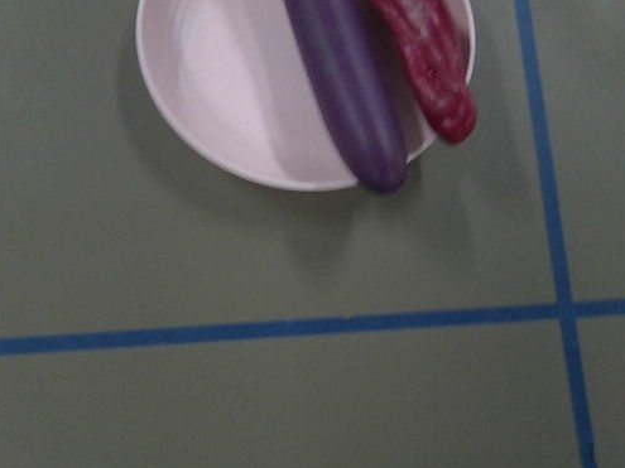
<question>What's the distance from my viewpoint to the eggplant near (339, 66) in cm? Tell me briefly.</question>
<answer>Its depth is about 31.7cm.</answer>
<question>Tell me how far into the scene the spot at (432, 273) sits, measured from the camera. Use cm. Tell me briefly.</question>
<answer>Roughly 35.3cm from the viewpoint.</answer>
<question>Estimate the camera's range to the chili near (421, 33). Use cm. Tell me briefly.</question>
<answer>Approximately 32.8cm.</answer>
